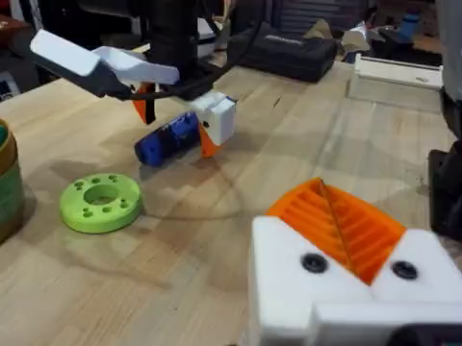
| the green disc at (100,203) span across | 8.4 cm |
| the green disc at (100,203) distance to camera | 40.9 cm |
